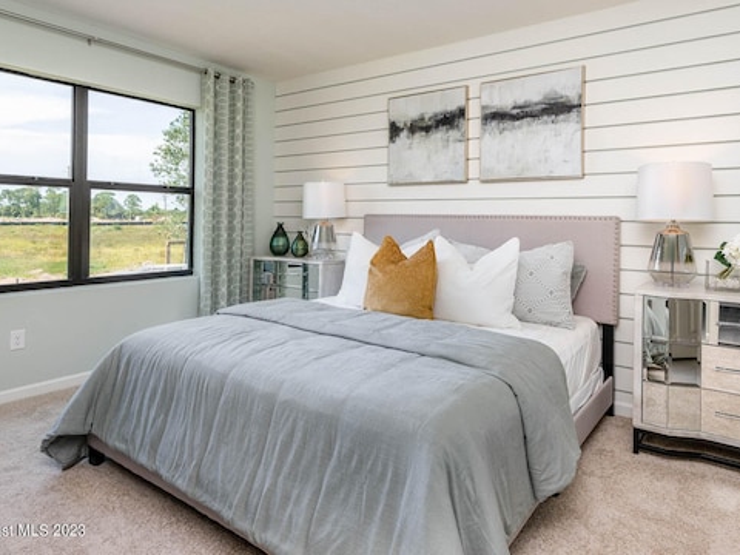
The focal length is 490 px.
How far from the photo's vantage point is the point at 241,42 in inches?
144

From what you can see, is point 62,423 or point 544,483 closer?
point 544,483

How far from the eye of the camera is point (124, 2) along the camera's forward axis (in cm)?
310

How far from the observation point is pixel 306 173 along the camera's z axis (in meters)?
4.43

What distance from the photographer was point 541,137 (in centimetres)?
303

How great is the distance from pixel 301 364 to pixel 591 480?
4.57ft

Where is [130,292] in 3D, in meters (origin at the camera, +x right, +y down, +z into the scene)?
(-1.74, 0.11, 3.82)

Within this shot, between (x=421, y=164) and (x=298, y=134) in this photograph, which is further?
(x=298, y=134)

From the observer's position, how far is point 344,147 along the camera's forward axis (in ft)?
13.6

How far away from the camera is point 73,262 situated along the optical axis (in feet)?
11.8

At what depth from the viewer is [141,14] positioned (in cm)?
327

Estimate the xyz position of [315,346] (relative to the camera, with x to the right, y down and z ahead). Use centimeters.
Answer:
(-20, 27, 195)

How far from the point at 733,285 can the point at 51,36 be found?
416cm

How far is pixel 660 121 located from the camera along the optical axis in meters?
2.61

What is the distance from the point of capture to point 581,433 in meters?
2.27

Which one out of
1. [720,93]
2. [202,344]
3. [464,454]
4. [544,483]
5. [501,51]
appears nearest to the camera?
[464,454]

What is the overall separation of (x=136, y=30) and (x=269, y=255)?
1.96 m

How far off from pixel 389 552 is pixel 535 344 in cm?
102

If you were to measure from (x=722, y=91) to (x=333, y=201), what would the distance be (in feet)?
8.67

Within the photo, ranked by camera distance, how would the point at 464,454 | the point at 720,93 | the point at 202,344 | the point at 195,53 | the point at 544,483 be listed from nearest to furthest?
the point at 464,454 < the point at 544,483 < the point at 202,344 < the point at 720,93 < the point at 195,53

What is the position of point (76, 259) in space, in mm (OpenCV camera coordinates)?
(-1992, -121, 3601)

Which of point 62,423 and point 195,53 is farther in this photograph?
point 195,53

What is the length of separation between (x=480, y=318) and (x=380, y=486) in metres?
1.33
